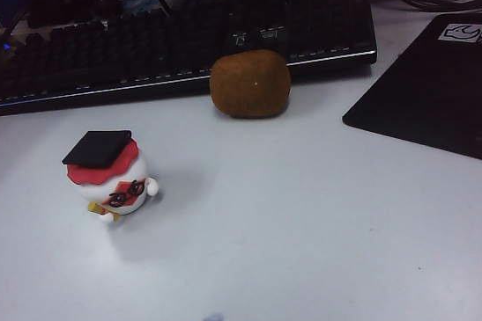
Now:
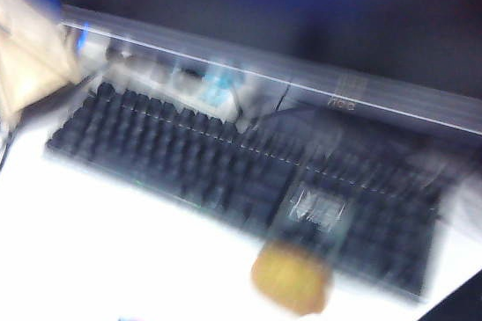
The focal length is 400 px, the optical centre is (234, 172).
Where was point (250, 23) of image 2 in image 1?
out of view
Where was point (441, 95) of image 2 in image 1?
out of view
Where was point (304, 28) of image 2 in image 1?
out of view
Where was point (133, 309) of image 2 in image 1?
hidden
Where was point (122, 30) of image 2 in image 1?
out of view
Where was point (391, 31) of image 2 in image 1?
out of view
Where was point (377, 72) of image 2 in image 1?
out of view
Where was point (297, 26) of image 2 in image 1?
out of view
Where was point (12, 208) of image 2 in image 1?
out of view
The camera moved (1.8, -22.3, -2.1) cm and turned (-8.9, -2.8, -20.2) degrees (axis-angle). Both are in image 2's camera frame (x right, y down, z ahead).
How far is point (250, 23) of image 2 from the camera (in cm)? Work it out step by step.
In image 1: out of view, so can't triangulate
Estimated depth: about 36.9 cm
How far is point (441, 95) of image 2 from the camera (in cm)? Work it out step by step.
In image 1: out of view, so can't triangulate
Estimated depth: about 35.5 cm
